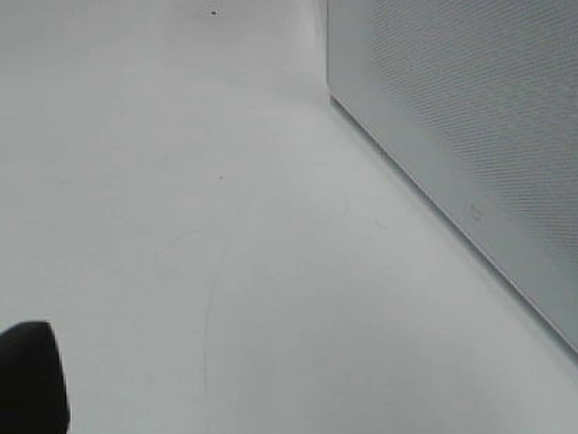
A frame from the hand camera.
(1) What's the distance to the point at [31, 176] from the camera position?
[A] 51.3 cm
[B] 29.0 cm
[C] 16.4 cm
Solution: A
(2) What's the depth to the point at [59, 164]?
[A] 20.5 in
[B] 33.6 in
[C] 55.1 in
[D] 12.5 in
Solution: A
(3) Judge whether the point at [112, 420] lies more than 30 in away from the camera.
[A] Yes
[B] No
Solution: B
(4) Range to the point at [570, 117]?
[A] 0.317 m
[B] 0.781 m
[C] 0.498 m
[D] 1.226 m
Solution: A
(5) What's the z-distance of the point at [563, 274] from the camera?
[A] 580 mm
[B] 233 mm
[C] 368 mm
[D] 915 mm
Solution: C
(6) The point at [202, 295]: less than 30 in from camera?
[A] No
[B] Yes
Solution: B
